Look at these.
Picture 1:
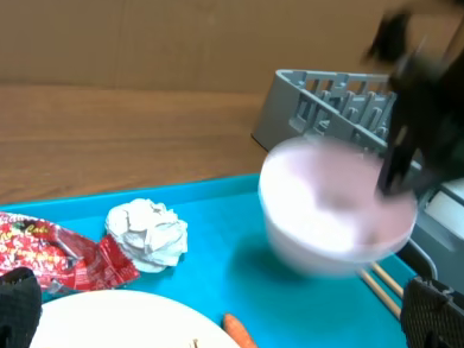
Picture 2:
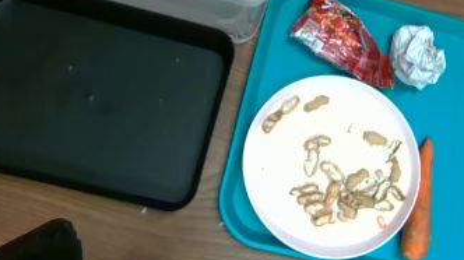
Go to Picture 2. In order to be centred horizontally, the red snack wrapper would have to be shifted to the left.
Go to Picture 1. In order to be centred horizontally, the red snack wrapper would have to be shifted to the right.
